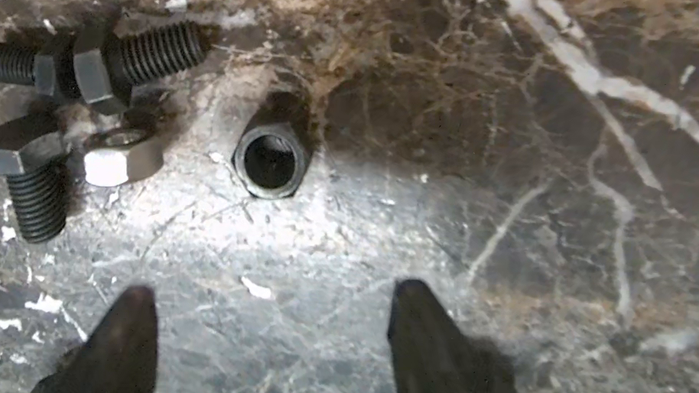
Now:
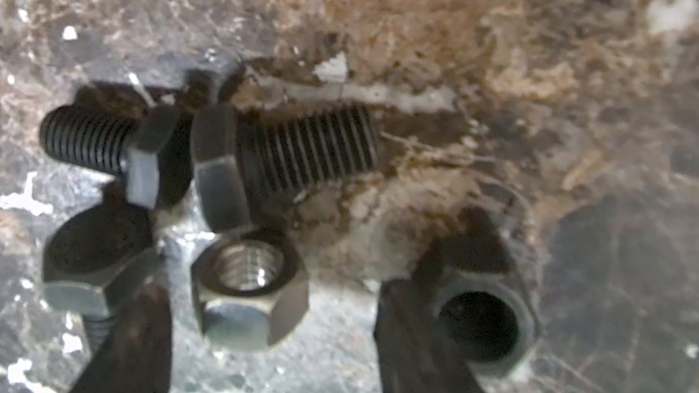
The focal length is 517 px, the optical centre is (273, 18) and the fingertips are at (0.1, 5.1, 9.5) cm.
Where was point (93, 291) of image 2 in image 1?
[12, 154]
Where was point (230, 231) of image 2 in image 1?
[113, 120]
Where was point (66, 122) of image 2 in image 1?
out of view
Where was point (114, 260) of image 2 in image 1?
[28, 136]
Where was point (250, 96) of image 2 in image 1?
[125, 28]
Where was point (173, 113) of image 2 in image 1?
[68, 37]
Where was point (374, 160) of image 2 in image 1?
[194, 54]
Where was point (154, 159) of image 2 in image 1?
[52, 61]
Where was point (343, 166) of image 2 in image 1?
[174, 58]
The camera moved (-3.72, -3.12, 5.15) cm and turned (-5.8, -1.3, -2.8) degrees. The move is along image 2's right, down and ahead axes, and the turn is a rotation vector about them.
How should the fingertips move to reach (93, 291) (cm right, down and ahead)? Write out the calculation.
Same point in image 1: (12, 154)
Lens distortion: small
Without the rotation = (12, 154) rotated by (5.8, 1.3, 2.8) degrees = (27, 86)
Parallax in y = 86 − 291 = -205 px
Pixels from centre = 86 − 18 = 68 px
Depth = (focal length × move down − pixels from centre × move ahead) ÷ parallax = (517 × (-3.12) − 68 × 5.15) ÷ (-205) = (-1613.04 − 350.2) ÷ (-205) = -1963.24 ÷ (-205) = 9.6 cm
Right of the camera ≈ -3.3 cm
Down from the camera ≈ 4.7 cm
Offset = (right, down, depth) − fingertips = (-3.3, 4.7, 9.6) − (0.1, 5.1, 9.5) = (-3.4, -0.4, 0.1) cm
Between the fingers? maybe
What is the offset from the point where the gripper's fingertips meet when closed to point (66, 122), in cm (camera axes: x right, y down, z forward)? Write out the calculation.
Same point in image 1: out of view, so can't triangulate
Depth by eye ≈ 10.8 cm
Right of the camera ≈ -4.3 cm
Down from the camera ≈ 2.0 cm
Offset = (right, down, depth) − fingertips = (-4.3, 2.0, 10.8) − (0.1, 5.1, 9.5) = (-4.4, -3.1, 1.3) cm
Between the fingers? no
